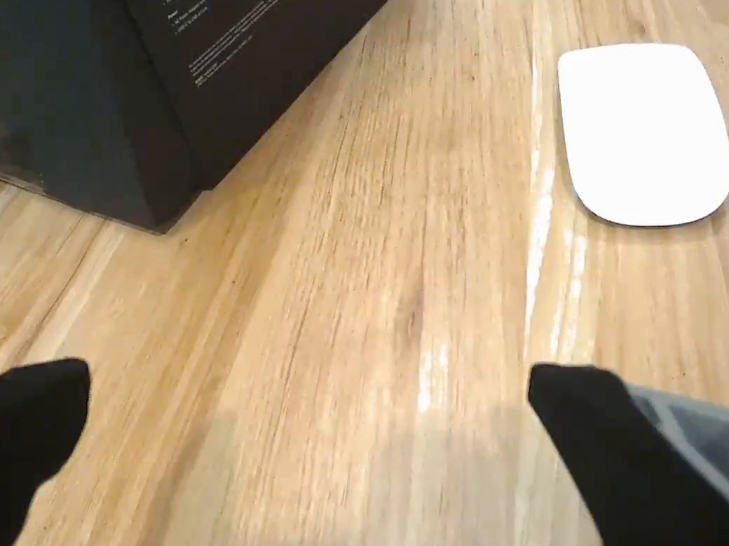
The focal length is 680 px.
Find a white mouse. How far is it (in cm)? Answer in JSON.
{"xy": [647, 143], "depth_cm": 24.8}
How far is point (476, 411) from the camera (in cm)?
19.7
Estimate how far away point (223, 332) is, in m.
0.24
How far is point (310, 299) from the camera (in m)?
0.25
